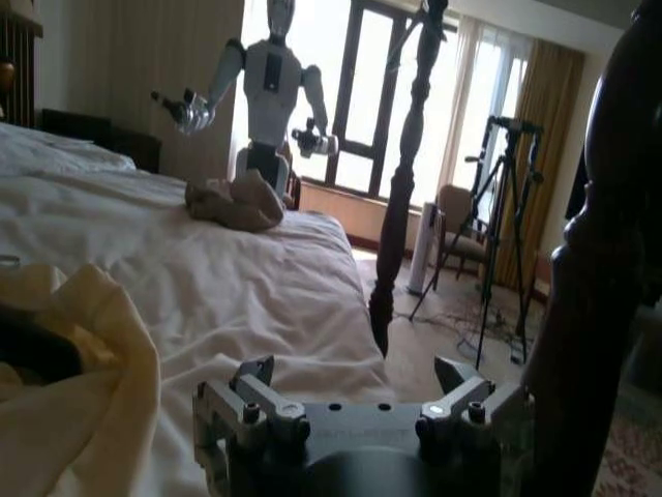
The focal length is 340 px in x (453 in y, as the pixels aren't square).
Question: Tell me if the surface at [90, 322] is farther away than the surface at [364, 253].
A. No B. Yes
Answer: A. No

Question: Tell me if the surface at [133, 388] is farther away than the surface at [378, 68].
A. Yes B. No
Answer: B. No

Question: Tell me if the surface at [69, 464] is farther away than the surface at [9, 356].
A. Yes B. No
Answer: B. No

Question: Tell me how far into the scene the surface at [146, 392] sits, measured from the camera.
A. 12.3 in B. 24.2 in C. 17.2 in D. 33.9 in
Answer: A. 12.3 in

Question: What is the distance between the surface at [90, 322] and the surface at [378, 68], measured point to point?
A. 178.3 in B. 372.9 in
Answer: A. 178.3 in

